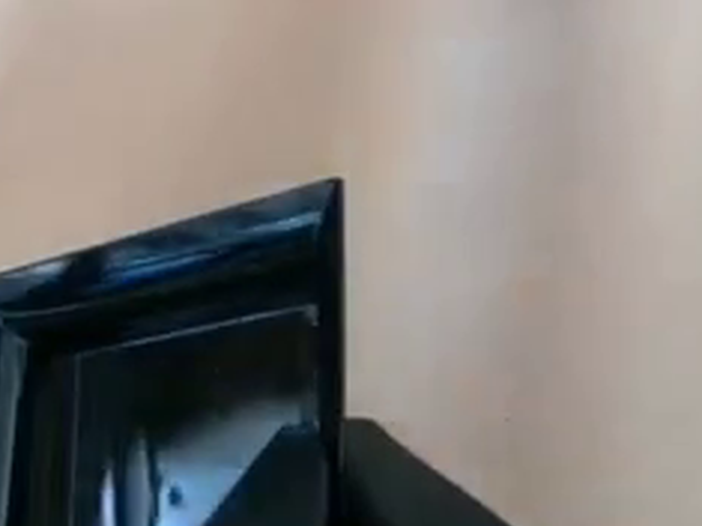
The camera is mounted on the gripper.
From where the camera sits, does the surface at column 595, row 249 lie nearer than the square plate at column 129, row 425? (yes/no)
No
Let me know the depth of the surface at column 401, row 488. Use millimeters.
Approx. 87 mm
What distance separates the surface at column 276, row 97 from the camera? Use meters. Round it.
Approx. 0.20 m
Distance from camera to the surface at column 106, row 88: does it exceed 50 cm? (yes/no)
No
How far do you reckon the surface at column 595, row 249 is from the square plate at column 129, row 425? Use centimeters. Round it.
Approx. 9 cm
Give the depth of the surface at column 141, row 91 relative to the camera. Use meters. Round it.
Approx. 0.21 m
